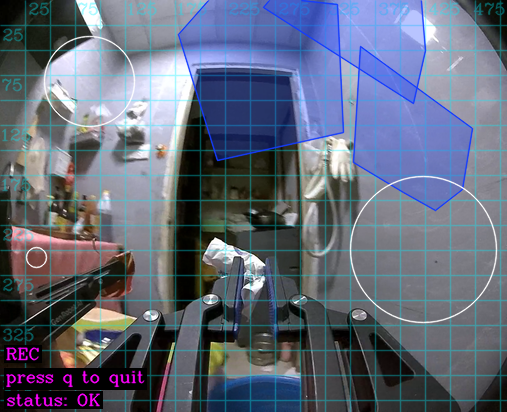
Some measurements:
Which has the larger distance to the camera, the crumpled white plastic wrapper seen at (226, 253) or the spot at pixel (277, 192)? spot at pixel (277, 192)
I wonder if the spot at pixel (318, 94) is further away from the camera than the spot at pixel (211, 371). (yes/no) Yes.
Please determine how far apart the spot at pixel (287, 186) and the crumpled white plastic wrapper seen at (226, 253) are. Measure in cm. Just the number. 189
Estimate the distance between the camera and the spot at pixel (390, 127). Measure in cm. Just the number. 48
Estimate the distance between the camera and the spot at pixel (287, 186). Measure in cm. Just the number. 196
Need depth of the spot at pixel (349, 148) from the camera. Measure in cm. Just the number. 74
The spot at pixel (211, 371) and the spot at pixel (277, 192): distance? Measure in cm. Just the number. 200
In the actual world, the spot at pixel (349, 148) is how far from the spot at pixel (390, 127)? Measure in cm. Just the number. 26
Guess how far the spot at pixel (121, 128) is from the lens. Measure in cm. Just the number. 83
